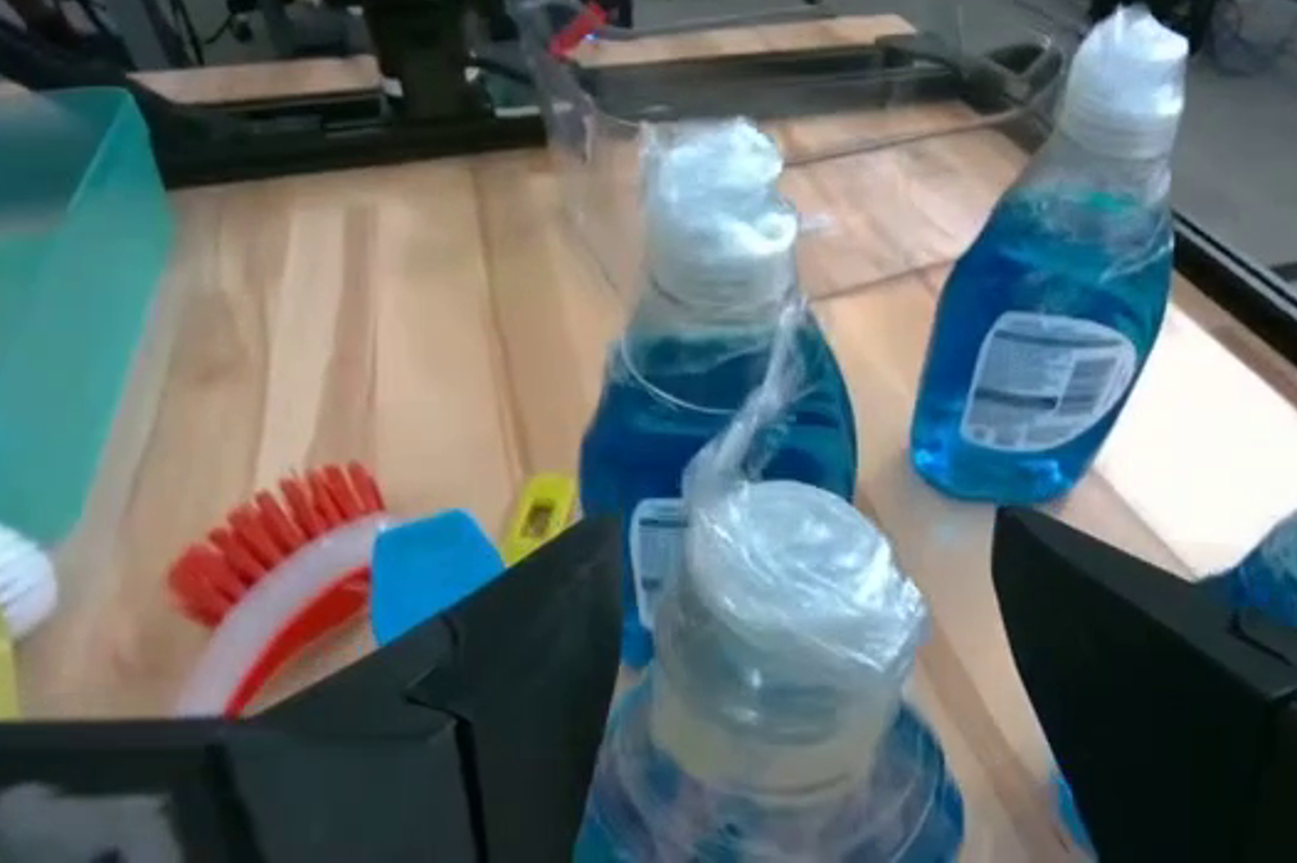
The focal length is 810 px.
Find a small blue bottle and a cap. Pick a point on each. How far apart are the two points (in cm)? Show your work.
Small blue bottle: pixel (1061, 282), depth ≈ 23.9 cm
Cap: pixel (1120, 109), depth ≈ 21.0 cm
Offset across the image ≈ 4.1 cm
Depth offset = 23.9 − 21.0 = 2.9 cm
Total distance = √(offset across the image² + depth offset²) = √(4.1² + 2.9²) = 5.0 cm
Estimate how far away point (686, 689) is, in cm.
9.7
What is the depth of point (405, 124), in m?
0.475
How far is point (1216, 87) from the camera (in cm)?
276.4
